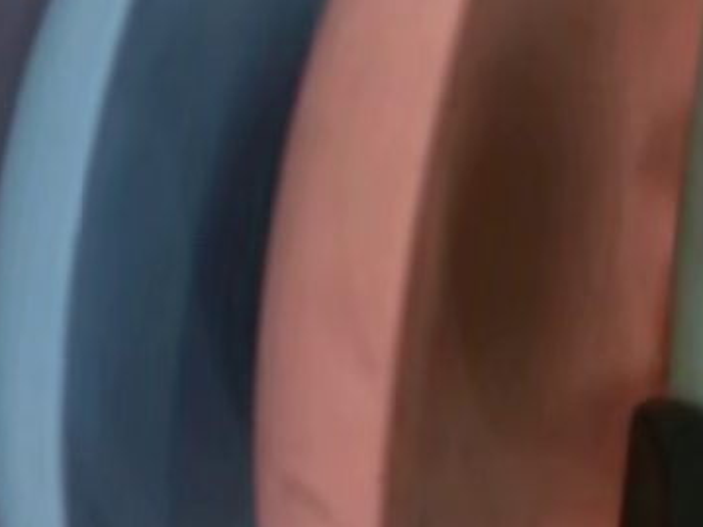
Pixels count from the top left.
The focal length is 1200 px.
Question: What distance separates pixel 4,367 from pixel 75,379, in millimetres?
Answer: ~8 mm

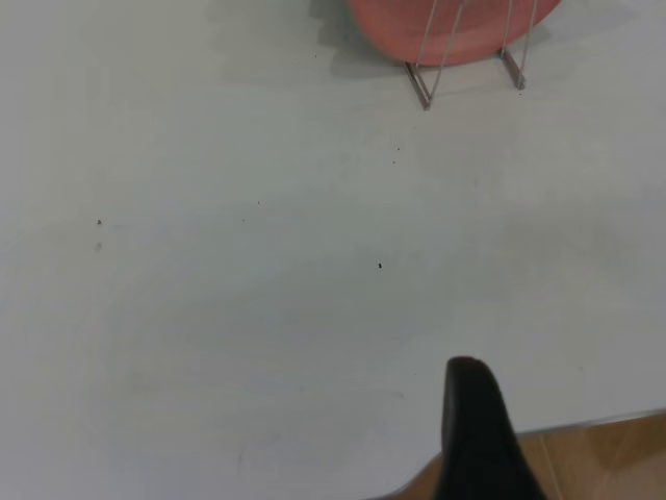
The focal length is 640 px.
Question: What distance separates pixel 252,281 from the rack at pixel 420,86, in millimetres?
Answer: ~229 mm

